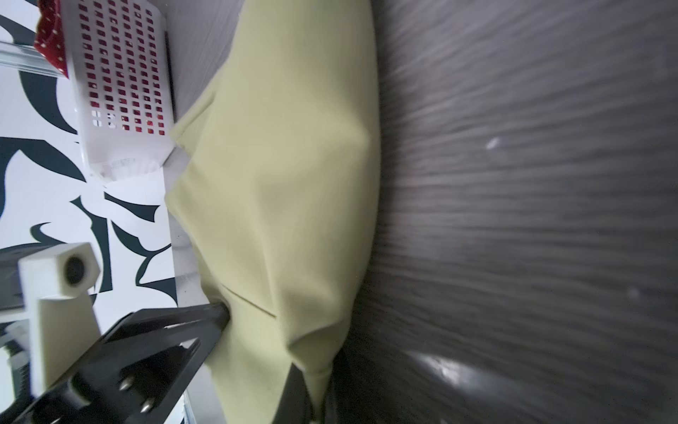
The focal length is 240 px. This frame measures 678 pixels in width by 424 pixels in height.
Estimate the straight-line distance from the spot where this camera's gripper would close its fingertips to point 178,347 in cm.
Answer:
15.1

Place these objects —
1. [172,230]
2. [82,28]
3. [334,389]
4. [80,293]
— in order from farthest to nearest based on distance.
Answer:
1. [172,230]
2. [82,28]
3. [80,293]
4. [334,389]

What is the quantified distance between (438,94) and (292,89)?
4.0 cm

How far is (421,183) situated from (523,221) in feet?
0.075

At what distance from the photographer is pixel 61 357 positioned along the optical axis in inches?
5.93

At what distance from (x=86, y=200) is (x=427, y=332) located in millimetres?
754

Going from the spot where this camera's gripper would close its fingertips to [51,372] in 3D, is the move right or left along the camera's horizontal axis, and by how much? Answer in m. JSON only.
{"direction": "left", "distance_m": 0.165}

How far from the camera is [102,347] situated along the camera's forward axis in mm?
158

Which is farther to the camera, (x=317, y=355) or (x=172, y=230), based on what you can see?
(x=172, y=230)

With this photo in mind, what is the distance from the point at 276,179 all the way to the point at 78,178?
71.1cm

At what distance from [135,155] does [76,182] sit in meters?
0.353

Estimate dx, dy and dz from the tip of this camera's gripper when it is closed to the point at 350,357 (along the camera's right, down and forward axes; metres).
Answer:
(0.012, 0.004, 0.001)

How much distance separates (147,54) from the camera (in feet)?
1.088

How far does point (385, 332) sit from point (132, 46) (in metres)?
0.441

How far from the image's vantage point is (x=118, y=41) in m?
0.306

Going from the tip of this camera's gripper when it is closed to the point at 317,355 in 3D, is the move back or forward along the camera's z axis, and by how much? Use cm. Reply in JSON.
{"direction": "back", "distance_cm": 1.8}

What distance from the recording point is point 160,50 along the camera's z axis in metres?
0.346

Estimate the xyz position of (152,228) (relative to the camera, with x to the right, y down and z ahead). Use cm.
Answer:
(-44.9, 3.5, 62.3)

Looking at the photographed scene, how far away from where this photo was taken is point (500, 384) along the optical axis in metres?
0.055

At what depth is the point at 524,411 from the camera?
0.171ft

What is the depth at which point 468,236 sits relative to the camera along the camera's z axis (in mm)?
57

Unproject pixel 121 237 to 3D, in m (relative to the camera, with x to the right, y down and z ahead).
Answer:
(-0.500, 0.054, 0.587)

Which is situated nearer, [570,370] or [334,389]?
[570,370]

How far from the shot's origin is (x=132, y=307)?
0.601 m

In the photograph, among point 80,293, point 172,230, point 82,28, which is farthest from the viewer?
point 172,230

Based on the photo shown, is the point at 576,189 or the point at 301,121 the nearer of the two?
the point at 576,189

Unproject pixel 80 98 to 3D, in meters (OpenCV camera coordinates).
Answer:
(-0.281, -0.126, 0.274)
